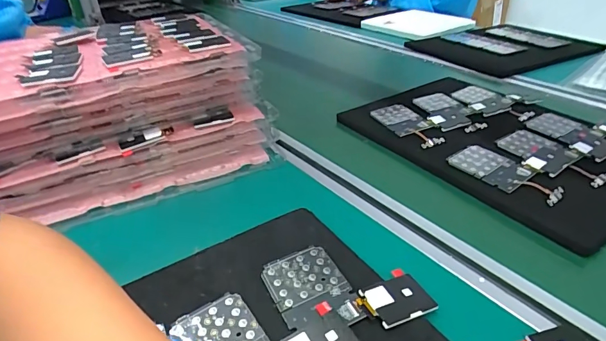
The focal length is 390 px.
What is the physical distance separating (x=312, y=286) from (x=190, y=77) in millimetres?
260

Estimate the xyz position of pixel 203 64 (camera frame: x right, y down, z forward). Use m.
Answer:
(-0.108, -0.115, 0.426)

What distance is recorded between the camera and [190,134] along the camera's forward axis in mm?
447

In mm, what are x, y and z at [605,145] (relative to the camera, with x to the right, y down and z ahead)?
(361, -30, 470)

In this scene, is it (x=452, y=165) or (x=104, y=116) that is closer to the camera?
(x=104, y=116)

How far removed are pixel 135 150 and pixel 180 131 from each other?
52 millimetres

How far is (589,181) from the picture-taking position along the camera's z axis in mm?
418

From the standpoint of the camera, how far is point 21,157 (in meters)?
0.383

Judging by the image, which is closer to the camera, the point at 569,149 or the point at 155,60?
the point at 155,60

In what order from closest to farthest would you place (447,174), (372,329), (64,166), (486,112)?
(372,329) → (64,166) → (447,174) → (486,112)

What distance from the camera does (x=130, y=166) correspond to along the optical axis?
1.398ft

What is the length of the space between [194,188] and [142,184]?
0.057 meters

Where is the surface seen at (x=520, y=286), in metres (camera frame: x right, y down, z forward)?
(0.173, 0.092, 0.313)

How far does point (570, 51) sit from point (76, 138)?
3.061ft

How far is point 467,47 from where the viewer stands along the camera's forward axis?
89.5 cm

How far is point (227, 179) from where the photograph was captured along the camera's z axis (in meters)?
0.454

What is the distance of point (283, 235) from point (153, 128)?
0.193 metres

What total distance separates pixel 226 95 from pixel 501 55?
2.137 ft

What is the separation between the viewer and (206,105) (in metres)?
0.454

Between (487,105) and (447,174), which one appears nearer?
(447,174)

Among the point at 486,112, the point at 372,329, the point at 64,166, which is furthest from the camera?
the point at 486,112

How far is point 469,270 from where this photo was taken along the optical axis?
0.328 metres

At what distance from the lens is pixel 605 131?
50.0 centimetres
